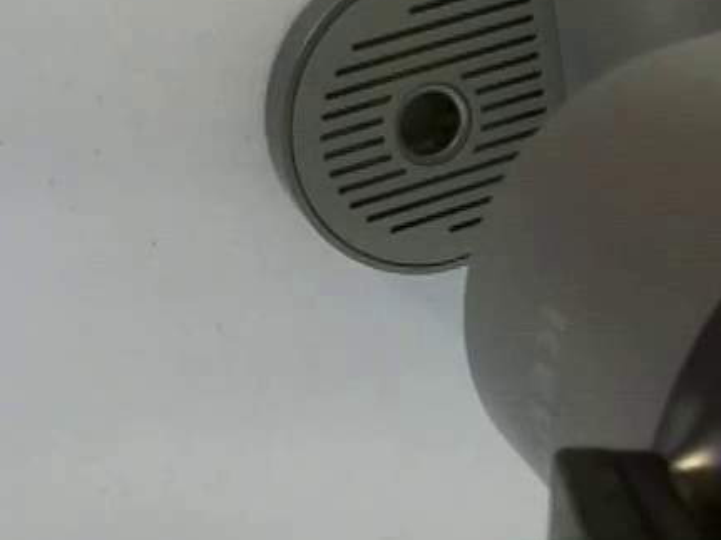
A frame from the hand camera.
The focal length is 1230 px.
Query: Let me know the depth of pixel (208, 433).
[A] 0.484m [B] 0.119m [C] 0.240m
Result: [A] 0.484m
Query: Am I right that pixel (363, 86) is closer to the camera than pixel (480, 447), or not?
[A] Yes [B] No
Result: [A] Yes
Query: How much is the distance from pixel (311, 423) to pixel (81, 258)?
[A] 0.295m [B] 0.116m [C] 0.185m
Result: [B] 0.116m
Query: From the camera, how far is pixel (81, 258)?
[A] 0.136m [B] 0.202m [C] 0.300m [D] 0.445m
Result: [D] 0.445m
